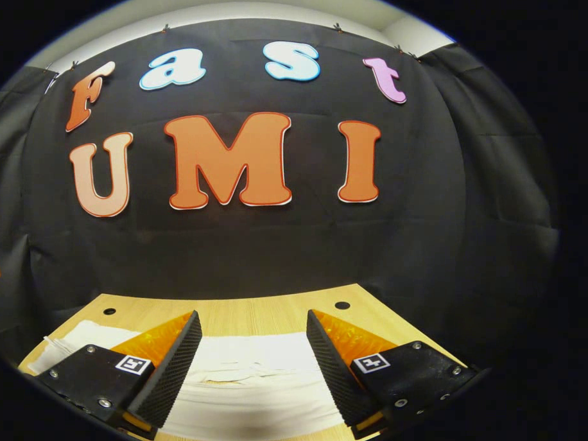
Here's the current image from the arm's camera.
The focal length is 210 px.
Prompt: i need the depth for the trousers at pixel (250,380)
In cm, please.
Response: 28.8 cm.

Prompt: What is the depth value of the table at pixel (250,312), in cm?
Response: 60.5 cm.

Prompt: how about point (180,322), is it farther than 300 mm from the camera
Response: No.

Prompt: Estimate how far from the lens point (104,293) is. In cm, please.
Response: 53.1 cm.

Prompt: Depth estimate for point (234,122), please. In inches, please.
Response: 24.5 in.

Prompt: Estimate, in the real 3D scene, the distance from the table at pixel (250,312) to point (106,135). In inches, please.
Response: 36.3 in.

